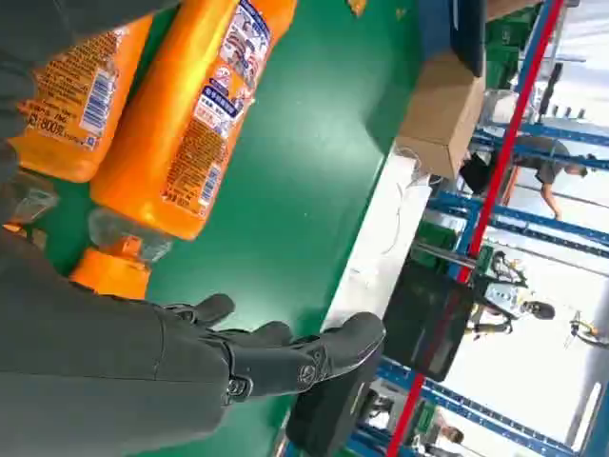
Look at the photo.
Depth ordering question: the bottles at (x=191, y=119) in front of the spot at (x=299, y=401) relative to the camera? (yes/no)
Yes
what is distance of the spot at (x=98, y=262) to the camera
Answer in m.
~0.284 metres
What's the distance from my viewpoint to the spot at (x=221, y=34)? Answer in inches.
~11.2 inches
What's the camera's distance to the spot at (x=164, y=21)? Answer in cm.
~30.2 centimetres
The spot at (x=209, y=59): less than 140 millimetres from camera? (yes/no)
No
